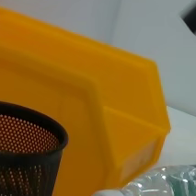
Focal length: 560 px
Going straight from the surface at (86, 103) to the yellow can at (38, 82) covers 4 cm.
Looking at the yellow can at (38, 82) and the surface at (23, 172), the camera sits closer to the surface at (23, 172).
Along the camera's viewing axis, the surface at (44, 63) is 44 cm out.
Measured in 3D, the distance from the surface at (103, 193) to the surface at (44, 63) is 11 cm.
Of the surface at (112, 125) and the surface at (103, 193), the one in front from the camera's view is the surface at (103, 193).
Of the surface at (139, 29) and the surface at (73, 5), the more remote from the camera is the surface at (139, 29).
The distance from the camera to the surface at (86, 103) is 43 cm.
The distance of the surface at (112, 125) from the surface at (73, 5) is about 25 cm.
